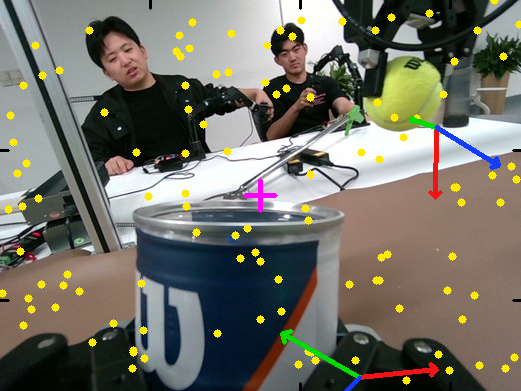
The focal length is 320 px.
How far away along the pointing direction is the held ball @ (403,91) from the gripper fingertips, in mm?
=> The axial distance from the jaws to the held ball @ (403,91) is 198 millimeters.
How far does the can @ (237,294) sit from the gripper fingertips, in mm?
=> From the end effector fingertips to the can @ (237,294) it is 88 millimeters.
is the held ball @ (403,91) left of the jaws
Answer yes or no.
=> no
